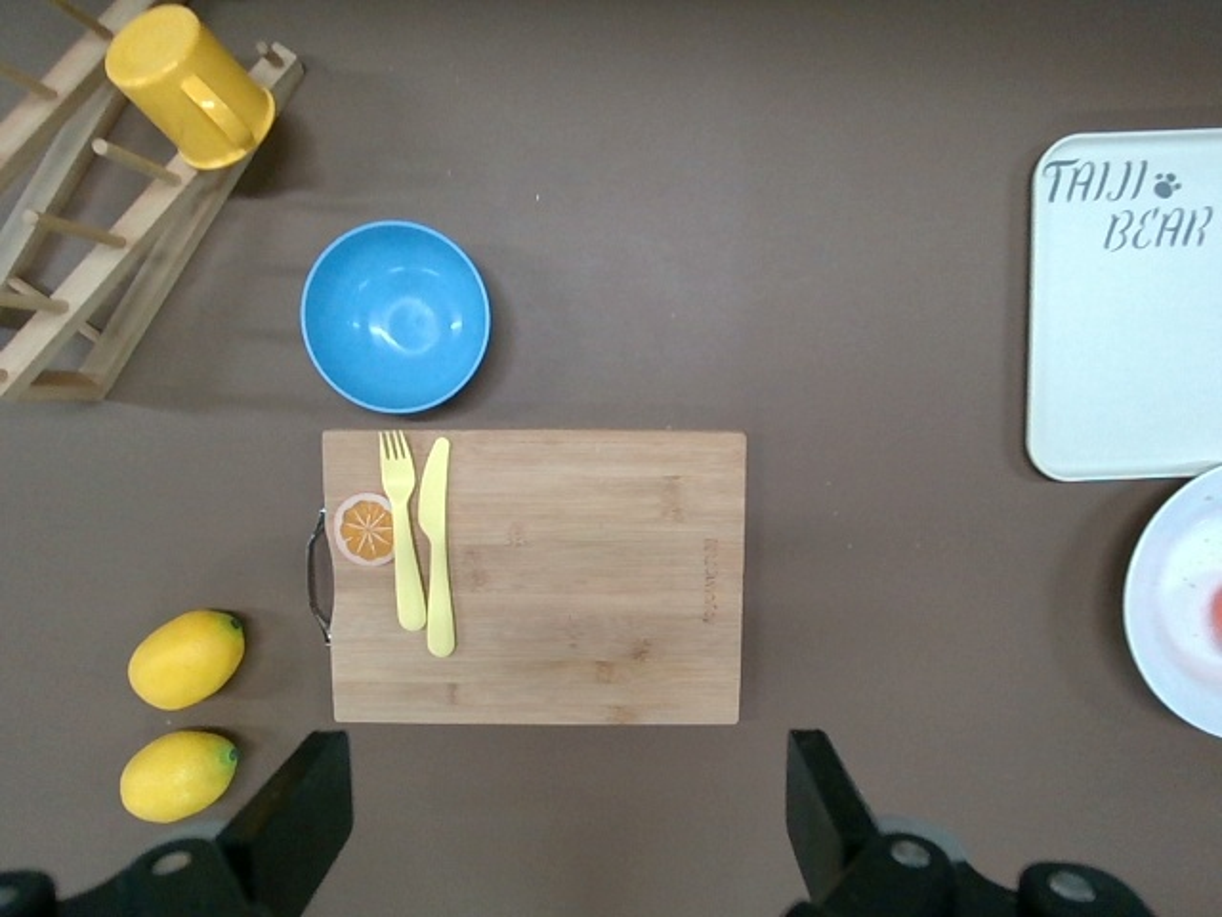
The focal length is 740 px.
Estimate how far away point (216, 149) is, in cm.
48.9
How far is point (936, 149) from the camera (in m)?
0.564
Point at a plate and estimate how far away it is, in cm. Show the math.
Pixel: (1173, 587)
Edge pixels: (1173, 495), (1173, 711)
Apparent span = 711 - 495 = 216 px
True span ≈ 17.4 cm
Depth = focal length · true span / apparent span = 740 · 17.4 / 216 = 59.6 cm
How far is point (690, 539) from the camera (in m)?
0.579
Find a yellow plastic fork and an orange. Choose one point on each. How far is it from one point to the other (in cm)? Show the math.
Yellow plastic fork: pixel (396, 453), depth ≈ 56.7 cm
Orange: pixel (363, 516), depth ≈ 57.3 cm
Gap across the image ≈ 5.6 cm
Depth gap = 57.3 - 56.7 = 0.6 cm
Total distance = √(gap across the image² + depth gap²) = √(5.6² + 0.6²) = 5.6 cm
